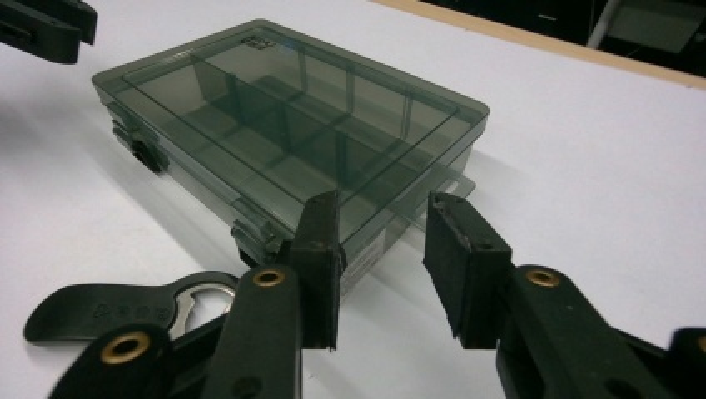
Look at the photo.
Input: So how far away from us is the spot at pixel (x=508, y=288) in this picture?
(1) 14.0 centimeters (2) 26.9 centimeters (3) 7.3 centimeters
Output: 3
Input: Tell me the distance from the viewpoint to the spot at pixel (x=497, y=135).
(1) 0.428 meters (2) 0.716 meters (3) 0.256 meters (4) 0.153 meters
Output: 3
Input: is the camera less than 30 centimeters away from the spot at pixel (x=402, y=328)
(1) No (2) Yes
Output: 2
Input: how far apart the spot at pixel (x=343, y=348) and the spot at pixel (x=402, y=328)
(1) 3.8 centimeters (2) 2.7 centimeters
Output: 2
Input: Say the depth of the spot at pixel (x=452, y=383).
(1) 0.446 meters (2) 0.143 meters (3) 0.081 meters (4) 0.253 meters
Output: 2
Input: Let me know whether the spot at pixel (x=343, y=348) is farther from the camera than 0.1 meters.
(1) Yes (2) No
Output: 1
